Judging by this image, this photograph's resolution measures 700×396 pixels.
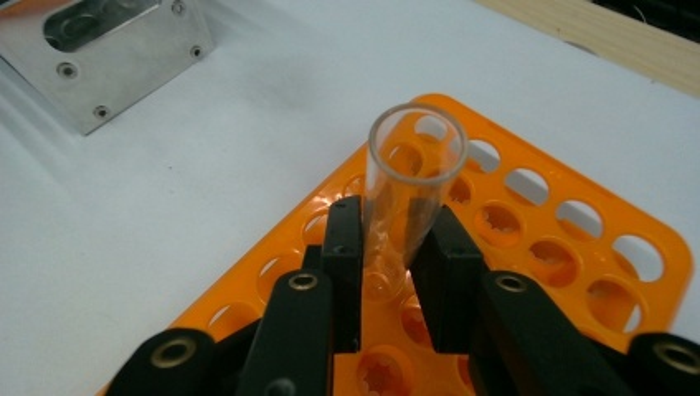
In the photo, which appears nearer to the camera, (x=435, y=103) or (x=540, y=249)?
(x=540, y=249)

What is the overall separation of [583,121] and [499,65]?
6.4 centimetres

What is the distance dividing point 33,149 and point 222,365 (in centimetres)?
22.7

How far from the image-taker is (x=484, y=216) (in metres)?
0.137

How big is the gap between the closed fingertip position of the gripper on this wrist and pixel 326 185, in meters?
0.035

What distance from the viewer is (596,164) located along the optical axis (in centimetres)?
20.2

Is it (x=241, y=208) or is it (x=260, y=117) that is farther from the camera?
(x=260, y=117)

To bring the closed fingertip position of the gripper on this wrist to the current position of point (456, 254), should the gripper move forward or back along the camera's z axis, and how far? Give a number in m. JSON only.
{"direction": "back", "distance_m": 0.041}

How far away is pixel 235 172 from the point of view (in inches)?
7.89

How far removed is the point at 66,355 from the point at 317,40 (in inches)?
9.01

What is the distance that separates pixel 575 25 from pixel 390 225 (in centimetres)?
32.1

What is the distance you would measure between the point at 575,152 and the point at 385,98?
11.6 cm

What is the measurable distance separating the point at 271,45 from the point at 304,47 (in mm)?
23

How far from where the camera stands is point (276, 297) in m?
0.065

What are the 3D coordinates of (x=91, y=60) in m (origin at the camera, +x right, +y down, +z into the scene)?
(-0.139, -0.074, 0.191)

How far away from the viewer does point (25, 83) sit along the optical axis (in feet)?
0.765

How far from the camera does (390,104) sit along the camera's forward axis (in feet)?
0.736

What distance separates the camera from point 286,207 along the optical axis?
190 mm

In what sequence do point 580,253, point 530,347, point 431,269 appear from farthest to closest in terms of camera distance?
point 580,253 → point 431,269 → point 530,347

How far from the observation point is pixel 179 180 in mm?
198

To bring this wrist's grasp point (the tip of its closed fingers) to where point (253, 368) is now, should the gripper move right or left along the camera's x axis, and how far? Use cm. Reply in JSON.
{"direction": "left", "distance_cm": 2.2}

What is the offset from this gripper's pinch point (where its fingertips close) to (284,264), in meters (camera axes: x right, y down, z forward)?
(-0.032, 0.017, 0.015)

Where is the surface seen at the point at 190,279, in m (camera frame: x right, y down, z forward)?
(-0.076, 0.039, 0.171)

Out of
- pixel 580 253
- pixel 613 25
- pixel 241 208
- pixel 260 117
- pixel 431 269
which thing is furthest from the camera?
pixel 613 25

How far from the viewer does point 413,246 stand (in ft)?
0.259

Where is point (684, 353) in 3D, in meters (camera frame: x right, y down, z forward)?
(0.052, 0.024, 0.055)

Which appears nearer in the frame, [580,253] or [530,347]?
[530,347]
